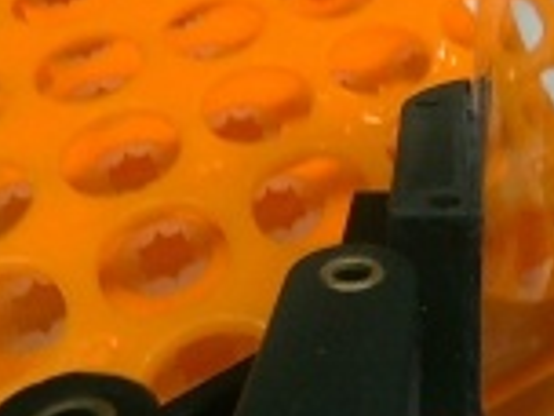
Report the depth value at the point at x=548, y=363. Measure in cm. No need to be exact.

9 cm

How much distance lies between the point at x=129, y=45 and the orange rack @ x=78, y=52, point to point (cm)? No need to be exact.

1 cm

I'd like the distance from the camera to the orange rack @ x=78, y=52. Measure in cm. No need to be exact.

15 cm

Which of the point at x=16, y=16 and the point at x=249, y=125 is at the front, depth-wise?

the point at x=249, y=125

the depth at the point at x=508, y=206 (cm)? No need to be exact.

8 cm

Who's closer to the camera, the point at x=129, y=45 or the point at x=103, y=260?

the point at x=103, y=260

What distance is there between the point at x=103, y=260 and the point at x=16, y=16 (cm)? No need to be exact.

6 cm

